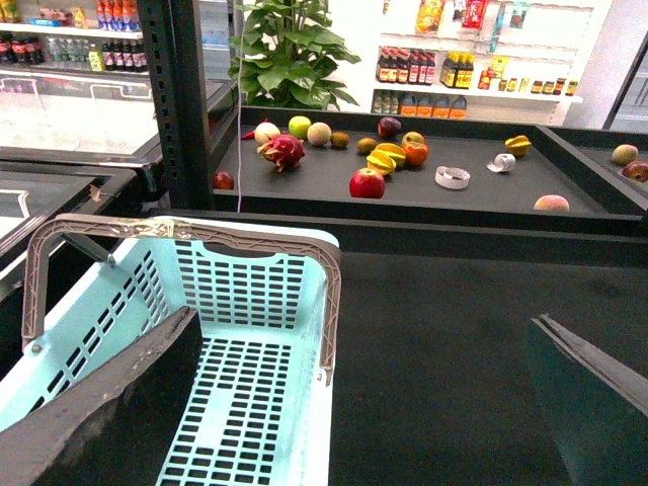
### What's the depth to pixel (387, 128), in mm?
It's roughly 1492 mm from the lens.

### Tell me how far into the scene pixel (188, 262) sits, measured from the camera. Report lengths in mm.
Around 601 mm.

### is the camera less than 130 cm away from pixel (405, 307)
yes

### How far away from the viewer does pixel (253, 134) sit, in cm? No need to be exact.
Roughly 142 cm from the viewpoint.

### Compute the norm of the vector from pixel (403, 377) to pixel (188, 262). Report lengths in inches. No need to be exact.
Around 14 in, point to point.

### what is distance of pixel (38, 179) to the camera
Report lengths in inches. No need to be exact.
Somewhere near 30 in.

